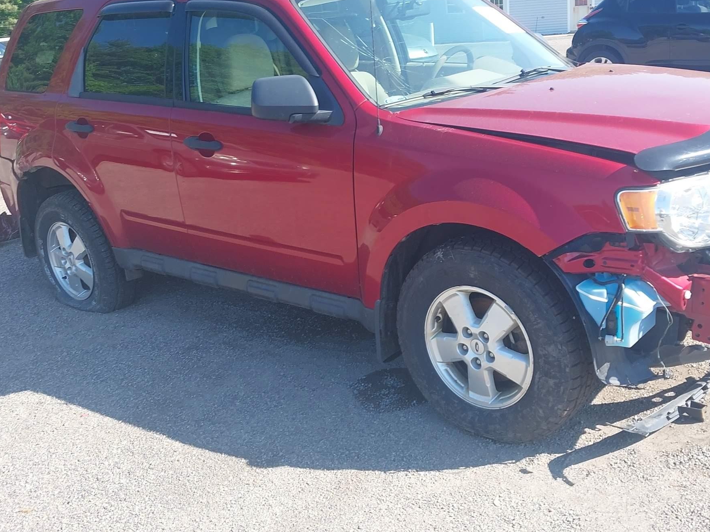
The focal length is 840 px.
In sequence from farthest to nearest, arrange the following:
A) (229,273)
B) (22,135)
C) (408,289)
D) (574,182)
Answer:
(22,135) → (229,273) → (408,289) → (574,182)

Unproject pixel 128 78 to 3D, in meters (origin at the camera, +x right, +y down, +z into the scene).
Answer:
(-1.34, -1.11, 5.02)

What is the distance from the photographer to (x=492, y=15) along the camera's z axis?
4900 millimetres

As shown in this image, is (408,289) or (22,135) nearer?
(408,289)

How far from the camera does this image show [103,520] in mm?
3503

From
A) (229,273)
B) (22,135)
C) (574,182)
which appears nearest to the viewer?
(574,182)

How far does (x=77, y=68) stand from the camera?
17.7 ft

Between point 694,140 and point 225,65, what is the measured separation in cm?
247

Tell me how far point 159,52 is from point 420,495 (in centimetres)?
290

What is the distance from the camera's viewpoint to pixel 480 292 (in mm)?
3541

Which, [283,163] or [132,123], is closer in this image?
[283,163]

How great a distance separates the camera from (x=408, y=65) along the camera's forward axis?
424 cm

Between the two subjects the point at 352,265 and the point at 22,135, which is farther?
the point at 22,135

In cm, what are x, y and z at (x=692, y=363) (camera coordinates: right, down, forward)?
(142, 41, 351)

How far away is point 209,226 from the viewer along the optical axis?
15.4ft

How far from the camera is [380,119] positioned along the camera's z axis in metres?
3.76

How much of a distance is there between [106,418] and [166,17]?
2.21 m

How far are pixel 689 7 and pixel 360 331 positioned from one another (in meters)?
9.12

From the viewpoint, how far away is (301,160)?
405 centimetres

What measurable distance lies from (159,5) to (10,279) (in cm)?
298

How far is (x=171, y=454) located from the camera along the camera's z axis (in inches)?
154

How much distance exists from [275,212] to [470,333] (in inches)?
49.3

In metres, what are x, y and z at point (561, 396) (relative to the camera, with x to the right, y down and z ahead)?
(0.83, 0.52, 3.37)
